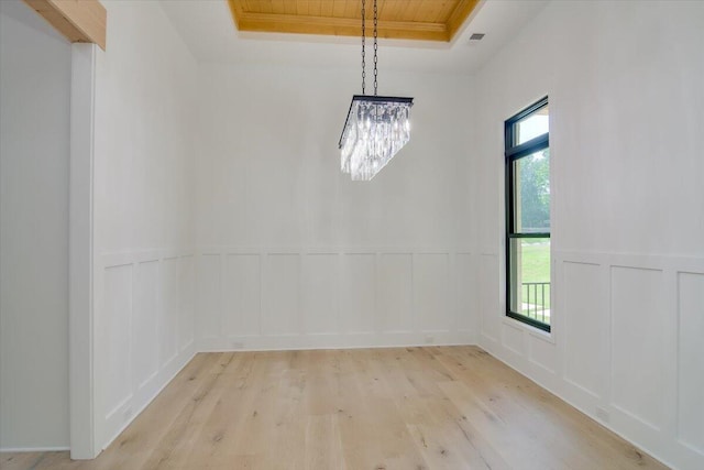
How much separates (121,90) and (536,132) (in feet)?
10.9

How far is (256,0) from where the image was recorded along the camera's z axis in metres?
3.39

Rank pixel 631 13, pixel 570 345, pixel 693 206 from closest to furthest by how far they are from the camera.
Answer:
1. pixel 693 206
2. pixel 631 13
3. pixel 570 345

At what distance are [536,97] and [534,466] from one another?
2800 mm

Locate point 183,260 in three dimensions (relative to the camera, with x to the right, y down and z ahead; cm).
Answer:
(-168, 25, 373)

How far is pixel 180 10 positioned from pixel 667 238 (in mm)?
3821

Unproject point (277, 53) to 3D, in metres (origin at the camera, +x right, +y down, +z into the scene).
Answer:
(-0.78, -1.90, 3.93)

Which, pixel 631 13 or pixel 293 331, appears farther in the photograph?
pixel 293 331

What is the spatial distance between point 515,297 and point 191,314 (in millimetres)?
3337

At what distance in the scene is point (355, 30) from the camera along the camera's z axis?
3.67 meters

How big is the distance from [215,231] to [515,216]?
315cm

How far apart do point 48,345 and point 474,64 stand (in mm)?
4464

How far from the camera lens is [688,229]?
1933 mm

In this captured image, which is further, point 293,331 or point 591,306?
point 293,331

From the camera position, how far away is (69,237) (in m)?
2.11

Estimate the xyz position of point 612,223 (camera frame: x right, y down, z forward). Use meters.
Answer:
(1.67, -0.07, 2.42)

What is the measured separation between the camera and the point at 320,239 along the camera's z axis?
423 cm

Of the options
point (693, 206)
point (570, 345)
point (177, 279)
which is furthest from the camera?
point (177, 279)

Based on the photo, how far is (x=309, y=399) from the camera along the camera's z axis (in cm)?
289

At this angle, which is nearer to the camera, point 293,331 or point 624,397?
point 624,397

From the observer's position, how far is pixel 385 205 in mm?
4316

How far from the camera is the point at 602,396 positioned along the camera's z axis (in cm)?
247

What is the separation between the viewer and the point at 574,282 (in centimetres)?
276
